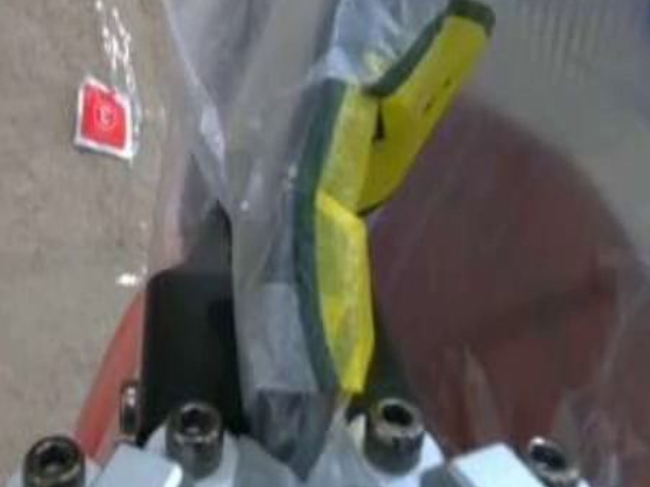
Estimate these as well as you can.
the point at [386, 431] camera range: 3.9 inches.
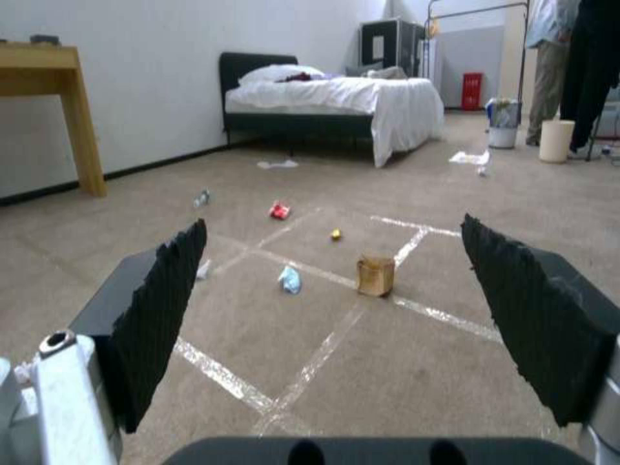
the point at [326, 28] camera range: 203.8 inches.
